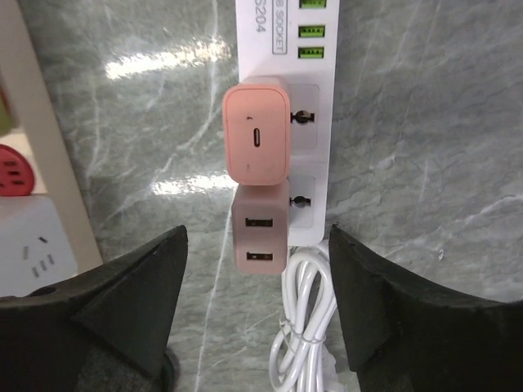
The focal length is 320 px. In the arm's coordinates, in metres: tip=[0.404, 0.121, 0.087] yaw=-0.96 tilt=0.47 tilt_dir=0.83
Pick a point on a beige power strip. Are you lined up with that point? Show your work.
Beige power strip: pixel (35, 138)
Where the gripper would land: (256, 234)
Error right in the picture ≈ -0.145 m
Error up in the picture ≈ 0.030 m
Picture right, in the arm's axes = (cos(yaw), sin(yaw)) = (cos(-0.96), sin(-0.96)) = (0.574, -0.819)
Picture up, in the arm's axes = (-sin(yaw), cos(yaw)) = (0.819, 0.574)
Move = error right × picture right + error up × picture up = -0.145 × (0.574, -0.819) + 0.030 × (0.819, 0.574) = (-0.059, 0.136) m
New position = tip + move = (0.404, 0.121) + (-0.059, 0.136) = (0.345, 0.257) m
Distance to move = √((-0.059)² + 0.136²) = 0.148 m
Lined up (within 0.02 m)? 0.148 ≥ 0.02, so no
